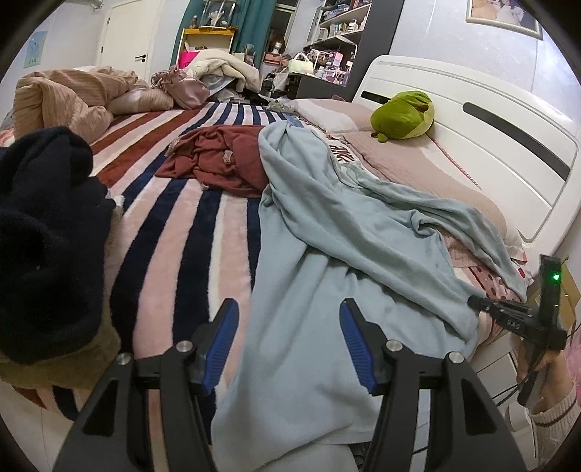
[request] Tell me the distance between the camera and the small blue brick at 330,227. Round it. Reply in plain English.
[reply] I can't answer that: there isn't a small blue brick in the photo.
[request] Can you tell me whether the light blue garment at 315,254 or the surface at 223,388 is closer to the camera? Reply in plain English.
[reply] Between the surface at 223,388 and the light blue garment at 315,254, the nearer to the camera turns out to be the surface at 223,388.
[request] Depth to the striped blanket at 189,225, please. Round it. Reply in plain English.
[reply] The distance from the camera to the striped blanket at 189,225 is 26 cm.
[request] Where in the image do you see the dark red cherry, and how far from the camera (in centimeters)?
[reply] I don't see any dark red cherry in this image.
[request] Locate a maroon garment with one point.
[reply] 221,160
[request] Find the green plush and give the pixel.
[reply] 403,114
